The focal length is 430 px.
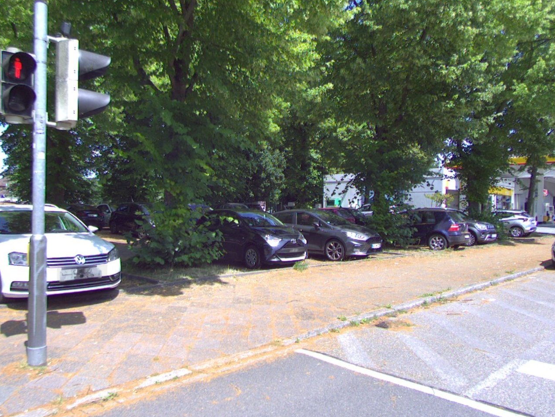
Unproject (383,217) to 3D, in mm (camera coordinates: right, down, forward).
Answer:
(3465, 293, 14872)

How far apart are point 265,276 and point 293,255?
2129 millimetres

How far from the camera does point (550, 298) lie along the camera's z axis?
26.6 ft

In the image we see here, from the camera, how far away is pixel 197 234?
26.5ft

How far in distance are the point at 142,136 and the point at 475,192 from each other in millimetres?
18542

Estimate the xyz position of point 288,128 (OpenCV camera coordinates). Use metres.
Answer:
(0.74, -5.57, 31.60)

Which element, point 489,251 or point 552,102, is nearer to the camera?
point 489,251

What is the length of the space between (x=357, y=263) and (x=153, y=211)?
5.21m

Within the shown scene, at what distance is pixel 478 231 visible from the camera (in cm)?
1844

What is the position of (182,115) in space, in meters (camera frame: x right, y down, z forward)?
(-1.95, -1.84, 8.71)

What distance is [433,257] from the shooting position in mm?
13045

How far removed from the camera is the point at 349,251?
40.2 ft

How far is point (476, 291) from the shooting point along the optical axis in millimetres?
8755

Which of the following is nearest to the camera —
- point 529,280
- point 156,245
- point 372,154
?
point 156,245

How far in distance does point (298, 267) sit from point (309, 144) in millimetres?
22229

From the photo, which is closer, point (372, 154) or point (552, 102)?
point (372, 154)

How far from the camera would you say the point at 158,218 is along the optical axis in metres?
8.03

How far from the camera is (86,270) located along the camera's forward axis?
225 inches

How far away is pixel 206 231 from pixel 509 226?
21806mm

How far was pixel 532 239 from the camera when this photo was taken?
21.9 meters

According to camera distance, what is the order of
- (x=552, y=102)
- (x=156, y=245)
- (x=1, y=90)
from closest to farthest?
(x=1, y=90) < (x=156, y=245) < (x=552, y=102)

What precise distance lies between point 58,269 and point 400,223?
11.8m

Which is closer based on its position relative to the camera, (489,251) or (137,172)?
(137,172)
